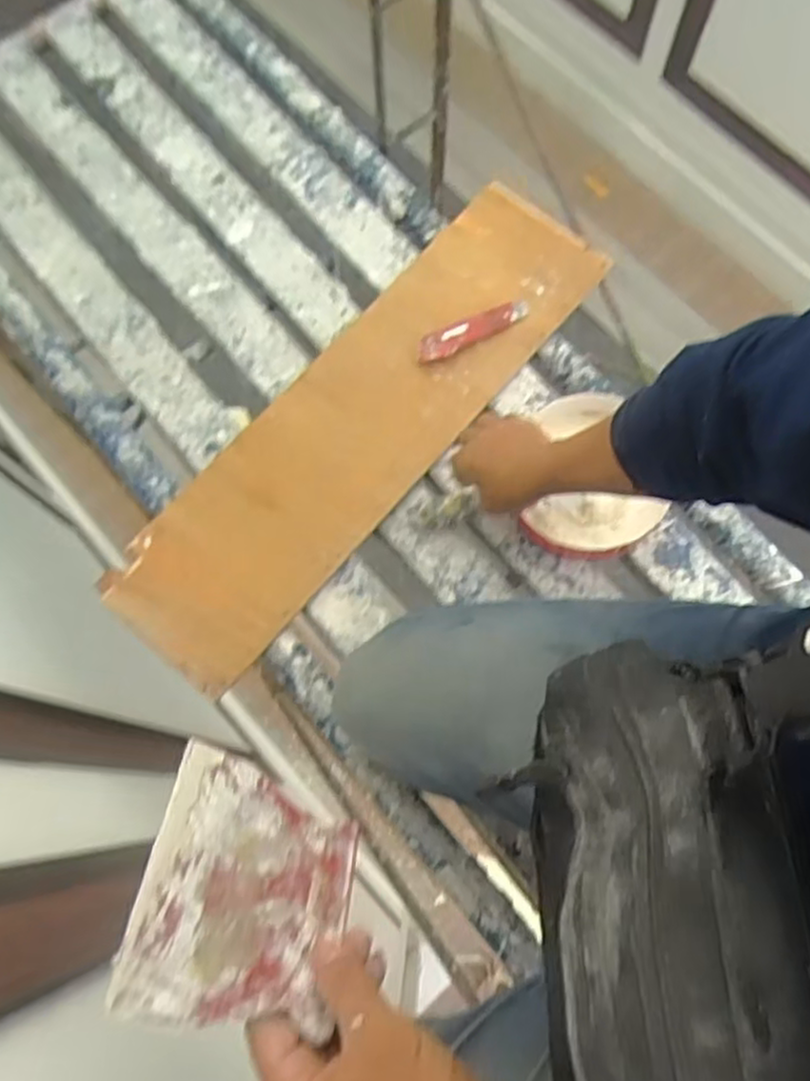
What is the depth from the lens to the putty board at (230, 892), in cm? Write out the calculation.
Opposite edges: (228, 749), (187, 1026)
Physical size across the line of sight ≈ 13.7 cm
Apparent size = √((228 − 187)² + (1026 − 749)²) = 280 px
Focal length ≈ 740 px
Depth = focal length × physical size / apparent size = 740 × 13.7 / 280 = 36.2 cm
